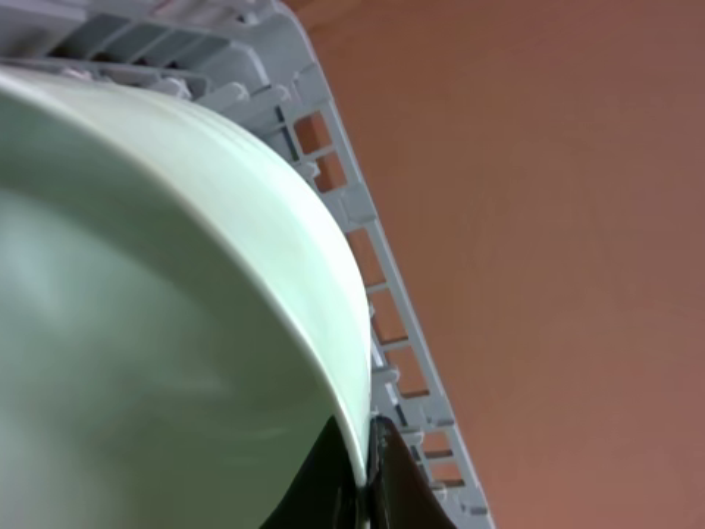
Question: Find the depth of pixel column 701, row 448. Give it in m. Roughly is fine.
Answer: 0.42 m

Question: For this image, determine the depth of pixel column 508, row 199. Give it in m. Roughly is fine.
Answer: 0.43 m

Question: Which one is more distant from the lens: pixel column 626, row 351 or pixel column 16, row 443?
Answer: pixel column 626, row 351

Question: Let me know the depth of pixel column 648, row 180. Give it in m. Roughly is fine.
Answer: 0.39 m

